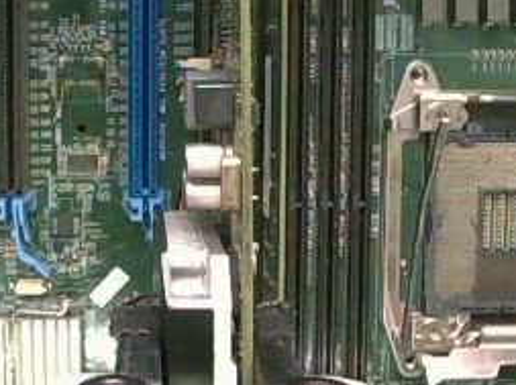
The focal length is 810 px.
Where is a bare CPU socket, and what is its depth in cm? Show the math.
Location: (512, 225)
Edges: (501, 94), (501, 345)
Apparent size = 345 − 94 = 251 px
Actual size ≈ 8.0 cm
Distance = focal length × actual size / apparent size = 810 × 8.0 / 251 = 25.8 cm
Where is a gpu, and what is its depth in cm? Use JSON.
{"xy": [196, 304], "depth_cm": 13.3}
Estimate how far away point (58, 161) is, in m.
0.253
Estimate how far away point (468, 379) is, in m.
0.248
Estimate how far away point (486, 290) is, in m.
0.258
